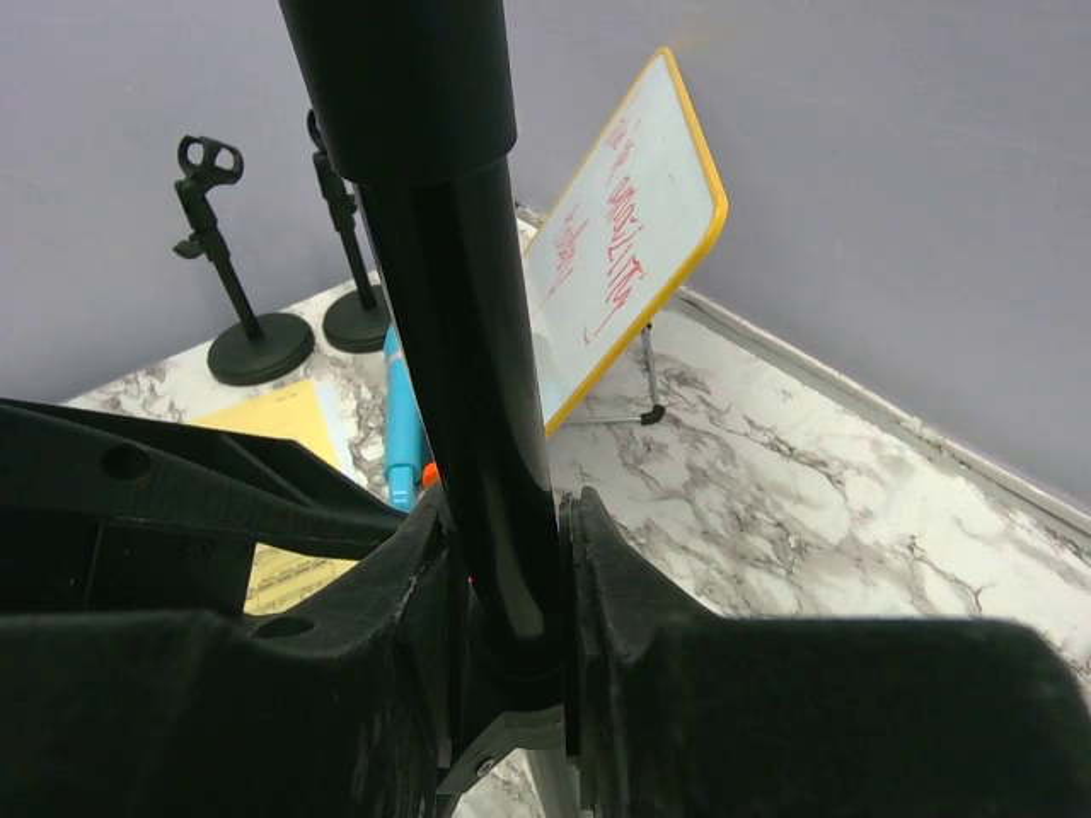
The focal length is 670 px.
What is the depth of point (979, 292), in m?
0.47
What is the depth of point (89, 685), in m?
0.03
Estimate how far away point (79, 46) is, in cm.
59.8
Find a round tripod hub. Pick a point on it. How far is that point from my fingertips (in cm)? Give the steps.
Where the fingertips would meet: pixel (524, 501), depth: about 14.9 cm
Round tripod hub: pixel (241, 362), depth: about 69.2 cm
Ahead = object depth - fingertip depth = 69.2 - 14.9 = 54.3 cm
Right of the fingertips: about -31.6 cm
Down from the fingertips: about -7.3 cm
Distance = sqrt(ahead^2 + right^2 + down^2) = sqrt(54.3^2 + (-31.6)^2 + (-7.3)^2) = 63.2 cm
